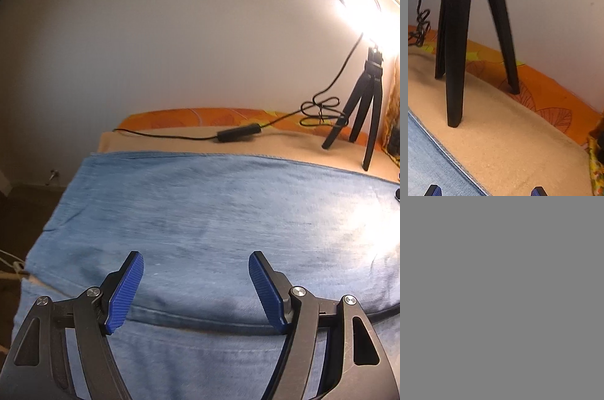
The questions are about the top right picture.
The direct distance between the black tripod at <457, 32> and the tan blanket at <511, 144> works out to 11.3 cm.
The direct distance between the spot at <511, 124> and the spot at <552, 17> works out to 14.3 cm.
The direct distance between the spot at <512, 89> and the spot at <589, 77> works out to 10.0 cm.
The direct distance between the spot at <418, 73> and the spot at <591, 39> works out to 23.4 cm.
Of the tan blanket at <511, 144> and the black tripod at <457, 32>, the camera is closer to the black tripod.
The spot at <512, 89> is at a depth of 21.0 cm.
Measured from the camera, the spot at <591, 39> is 17.8 cm away.
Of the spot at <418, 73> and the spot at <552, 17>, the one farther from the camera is the spot at <418, 73>.
